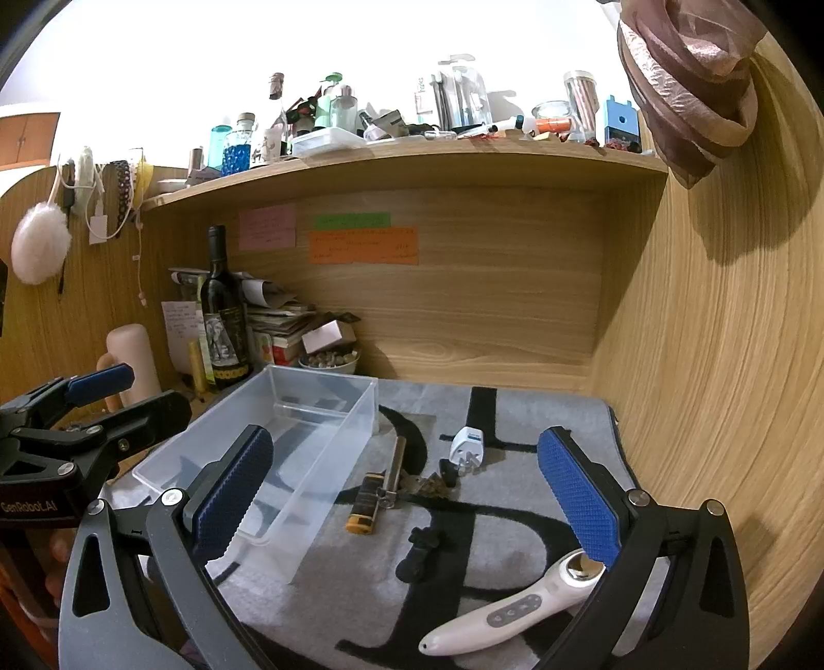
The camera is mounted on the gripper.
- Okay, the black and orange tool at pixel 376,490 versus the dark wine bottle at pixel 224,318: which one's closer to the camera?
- the black and orange tool
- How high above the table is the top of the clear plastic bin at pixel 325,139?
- 35.8 centimeters
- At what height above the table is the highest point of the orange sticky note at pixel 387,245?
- 24.4 centimeters
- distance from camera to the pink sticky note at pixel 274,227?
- 56.8 centimeters
